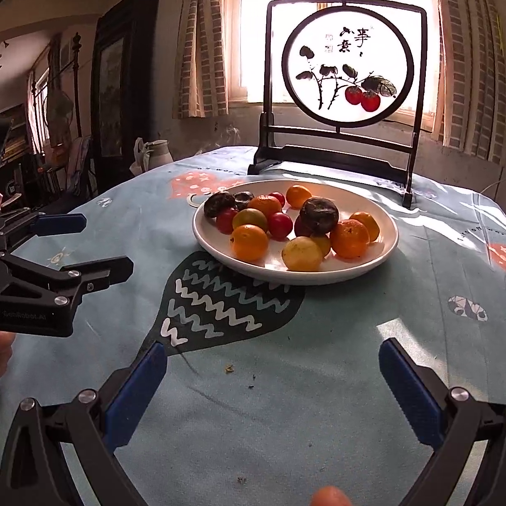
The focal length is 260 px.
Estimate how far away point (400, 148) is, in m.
0.45
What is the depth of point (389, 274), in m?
0.26
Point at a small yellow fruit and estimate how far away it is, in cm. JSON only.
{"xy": [302, 255], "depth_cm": 23.7}
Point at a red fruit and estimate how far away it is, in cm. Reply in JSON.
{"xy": [278, 221], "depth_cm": 30.0}
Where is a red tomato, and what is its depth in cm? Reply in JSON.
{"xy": [352, 94], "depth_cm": 42.5}
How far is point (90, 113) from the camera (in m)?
1.30
